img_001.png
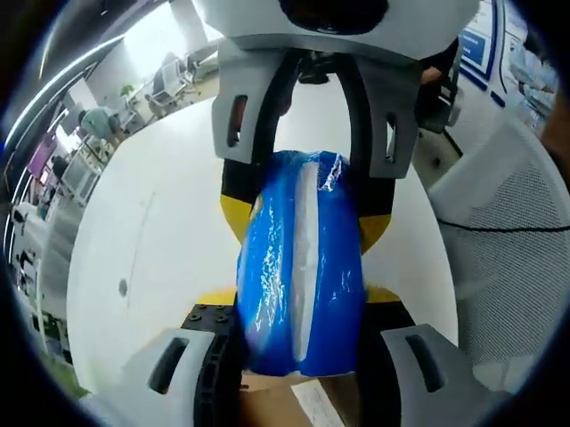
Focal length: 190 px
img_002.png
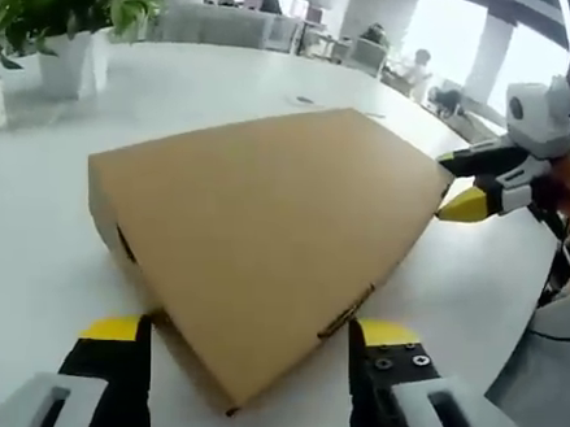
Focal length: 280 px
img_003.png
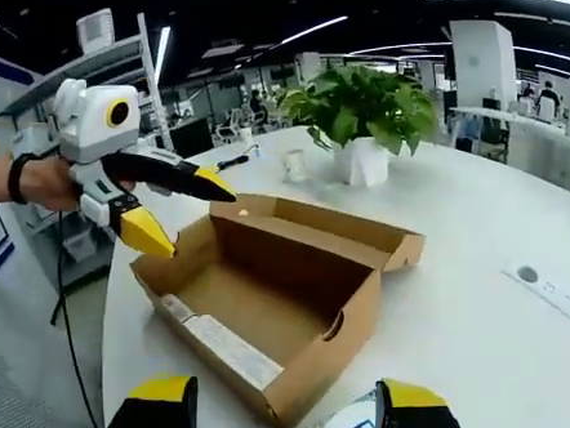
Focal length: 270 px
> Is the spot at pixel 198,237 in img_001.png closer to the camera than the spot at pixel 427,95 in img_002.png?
Yep.
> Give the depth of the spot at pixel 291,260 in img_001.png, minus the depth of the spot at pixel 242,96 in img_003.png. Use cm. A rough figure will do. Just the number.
-606
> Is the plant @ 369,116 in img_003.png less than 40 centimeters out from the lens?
Nope.
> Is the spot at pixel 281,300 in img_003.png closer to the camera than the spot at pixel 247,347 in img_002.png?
Nope.
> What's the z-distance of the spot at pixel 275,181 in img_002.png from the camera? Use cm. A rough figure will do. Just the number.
16
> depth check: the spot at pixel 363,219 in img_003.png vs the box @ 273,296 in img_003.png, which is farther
spot at pixel 363,219 in img_003.png
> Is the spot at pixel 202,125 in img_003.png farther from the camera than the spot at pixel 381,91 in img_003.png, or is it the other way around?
spot at pixel 202,125 in img_003.png
